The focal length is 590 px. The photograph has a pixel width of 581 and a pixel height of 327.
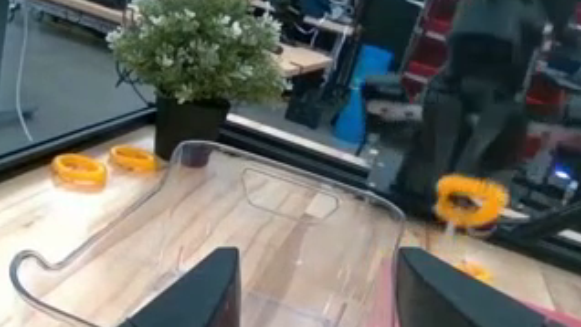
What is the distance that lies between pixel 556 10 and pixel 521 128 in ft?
0.298

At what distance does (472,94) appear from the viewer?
0.428m

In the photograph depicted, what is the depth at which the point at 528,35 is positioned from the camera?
1.347ft

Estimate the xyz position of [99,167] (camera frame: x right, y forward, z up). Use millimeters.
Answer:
(-195, 596, -4)

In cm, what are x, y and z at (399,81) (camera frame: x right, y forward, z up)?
(8.4, 46.6, 6.4)

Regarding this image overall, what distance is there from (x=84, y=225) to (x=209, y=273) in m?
0.432

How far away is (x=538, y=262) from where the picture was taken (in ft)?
2.396

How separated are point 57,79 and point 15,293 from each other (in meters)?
3.324

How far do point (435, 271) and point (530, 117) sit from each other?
355mm

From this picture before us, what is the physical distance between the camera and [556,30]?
1.407 feet

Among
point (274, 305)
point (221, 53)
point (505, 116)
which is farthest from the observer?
point (221, 53)

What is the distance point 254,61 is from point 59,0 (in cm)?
167.9

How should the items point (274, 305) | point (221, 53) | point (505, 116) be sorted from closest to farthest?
point (505, 116) < point (274, 305) < point (221, 53)

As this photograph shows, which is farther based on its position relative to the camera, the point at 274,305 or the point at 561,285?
the point at 561,285

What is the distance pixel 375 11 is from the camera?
3870 millimetres

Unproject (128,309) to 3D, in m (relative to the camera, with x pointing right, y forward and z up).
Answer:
(-0.112, 0.404, -0.101)

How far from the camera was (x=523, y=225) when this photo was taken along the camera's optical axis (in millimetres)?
750

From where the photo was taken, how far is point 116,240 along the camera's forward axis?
477mm

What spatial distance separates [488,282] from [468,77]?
287 mm

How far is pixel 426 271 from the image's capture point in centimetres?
9.3

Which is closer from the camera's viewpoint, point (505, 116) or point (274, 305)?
point (505, 116)

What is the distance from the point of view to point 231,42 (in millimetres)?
665
